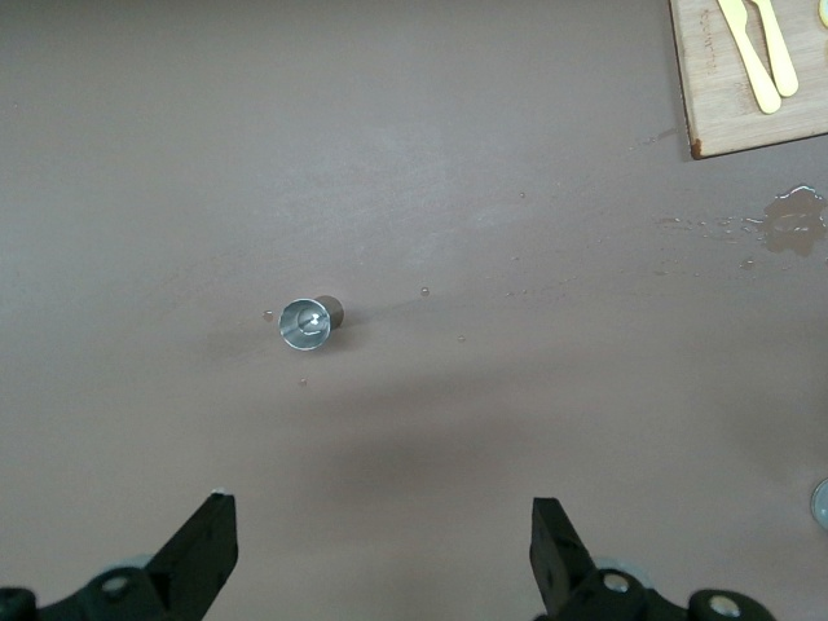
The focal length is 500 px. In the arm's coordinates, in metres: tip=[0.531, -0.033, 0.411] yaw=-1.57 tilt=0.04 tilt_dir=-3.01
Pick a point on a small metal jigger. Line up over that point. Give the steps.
Small metal jigger: at (308, 320)
Where the gripper would land: (407, 323)
Offset right in the picture ≈ -0.093 m
Offset up in the picture ≈ 0.019 m
Picture right, in the arm's axes = (cos(yaw), sin(yaw)) = (cos(-1.57), sin(-1.57)) = (0.001, -1.000)
Picture up, in the arm's axes = (-sin(yaw), cos(yaw)) = (1.000, 0.001)
Move = offset right · picture right + offset up · picture up = -0.093 · (0.001, -1.000) + 0.019 · (1.000, 0.001) = (0.019, 0.093) m
New position = tip + move = (0.531, -0.033) + (0.019, 0.093) = (0.550, 0.060) m
Distance to move = √(0.019² + 0.093²) = 0.095 m
Lined up before moving (within 0.02 m)? 0.095 ≥ 0.02, so no
